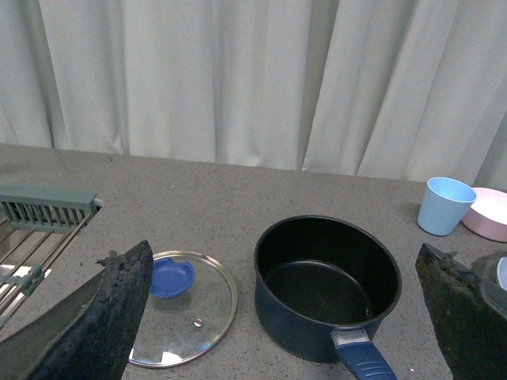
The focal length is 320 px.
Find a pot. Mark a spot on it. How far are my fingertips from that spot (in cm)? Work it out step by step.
Where the fingertips would meet: pixel (285, 252), depth ≈ 10.2 cm
Pot: pixel (328, 284), depth ≈ 43.4 cm
Forward = object depth - fingertip depth = 43.4 - 10.2 = 33.2 cm
Right of the fingertips ≈ 9.3 cm
Down from the fingertips ≈ 10.5 cm
Total distance = sqrt(forward^2 + right^2 + down^2) = sqrt(33.2^2 + 9.3^2 + 10.5^2) = 36.0 cm
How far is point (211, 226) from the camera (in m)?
0.542
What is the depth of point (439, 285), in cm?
8.7
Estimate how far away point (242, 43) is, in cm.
58.5
